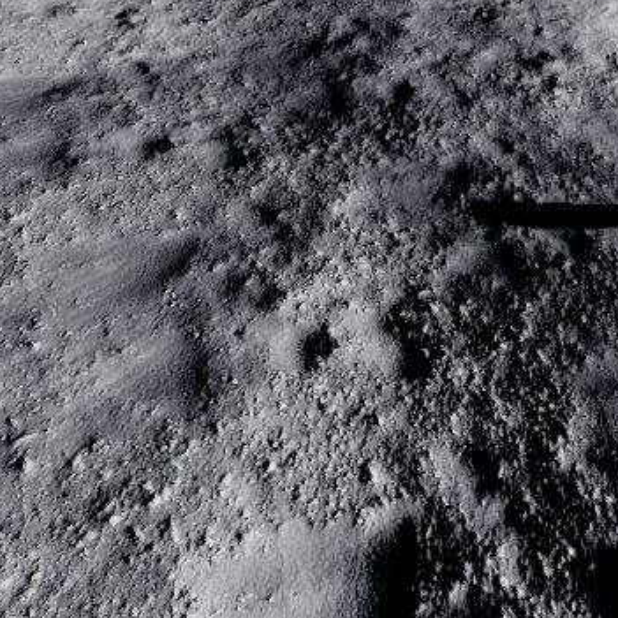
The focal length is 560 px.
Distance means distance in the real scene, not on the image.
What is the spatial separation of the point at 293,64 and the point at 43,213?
518cm

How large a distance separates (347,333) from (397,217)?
234 cm

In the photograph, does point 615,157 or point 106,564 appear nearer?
point 106,564

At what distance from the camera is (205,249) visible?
22.0 ft

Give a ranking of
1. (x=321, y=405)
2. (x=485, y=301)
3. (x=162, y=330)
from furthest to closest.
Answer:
(x=485, y=301), (x=162, y=330), (x=321, y=405)

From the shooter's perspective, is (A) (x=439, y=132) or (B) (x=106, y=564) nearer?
(B) (x=106, y=564)

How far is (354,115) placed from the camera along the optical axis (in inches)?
359

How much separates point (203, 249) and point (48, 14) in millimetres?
6214

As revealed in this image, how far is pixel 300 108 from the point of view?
9.23 m

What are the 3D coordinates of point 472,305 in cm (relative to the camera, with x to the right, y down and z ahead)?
(193, -3, 642)

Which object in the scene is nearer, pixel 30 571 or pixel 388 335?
pixel 30 571

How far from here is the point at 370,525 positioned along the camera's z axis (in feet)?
14.1

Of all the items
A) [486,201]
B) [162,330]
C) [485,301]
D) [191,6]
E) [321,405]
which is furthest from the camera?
[191,6]

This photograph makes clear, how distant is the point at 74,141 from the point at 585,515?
7592 millimetres

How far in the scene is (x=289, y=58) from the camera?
10284 mm

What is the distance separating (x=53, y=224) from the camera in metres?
6.92

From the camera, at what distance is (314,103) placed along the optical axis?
368 inches

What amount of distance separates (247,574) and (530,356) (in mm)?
3770

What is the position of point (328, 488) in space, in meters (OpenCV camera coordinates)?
(0.17, 1.48, 4.51)

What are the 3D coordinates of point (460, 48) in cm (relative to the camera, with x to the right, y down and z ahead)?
(290, -483, 1082)

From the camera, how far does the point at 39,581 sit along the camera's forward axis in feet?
12.8

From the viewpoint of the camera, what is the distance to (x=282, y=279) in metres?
6.35

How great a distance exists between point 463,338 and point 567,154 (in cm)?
459
